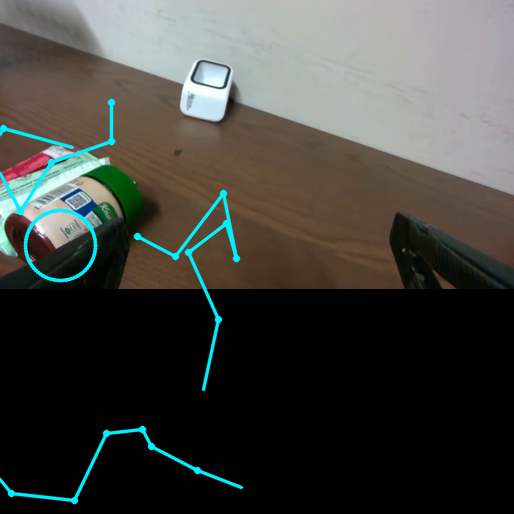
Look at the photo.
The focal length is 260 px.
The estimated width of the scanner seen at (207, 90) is 8.4 centimetres.
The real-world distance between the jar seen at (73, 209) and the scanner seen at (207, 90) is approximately 31.5 centimetres.
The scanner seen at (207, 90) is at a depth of 47.4 centimetres.
